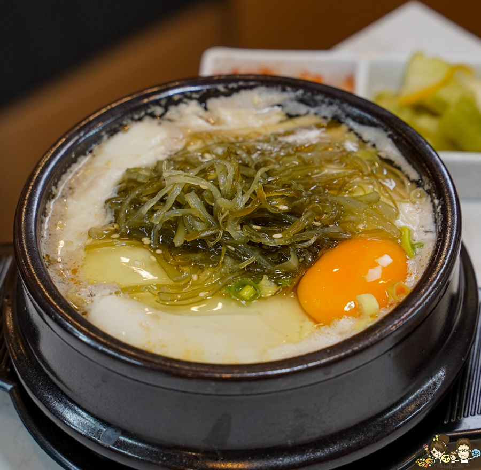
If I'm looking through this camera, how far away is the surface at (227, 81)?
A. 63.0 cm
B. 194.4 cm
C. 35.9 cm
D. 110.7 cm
C
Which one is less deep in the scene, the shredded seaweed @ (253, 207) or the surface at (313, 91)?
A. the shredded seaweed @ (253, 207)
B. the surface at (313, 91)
A
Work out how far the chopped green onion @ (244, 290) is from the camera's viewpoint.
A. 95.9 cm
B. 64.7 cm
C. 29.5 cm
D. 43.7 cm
C
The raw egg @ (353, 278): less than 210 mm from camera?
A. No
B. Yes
A
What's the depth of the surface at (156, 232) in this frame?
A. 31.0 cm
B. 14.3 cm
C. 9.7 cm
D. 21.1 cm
A
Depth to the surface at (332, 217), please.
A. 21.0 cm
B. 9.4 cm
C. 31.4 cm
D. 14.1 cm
C
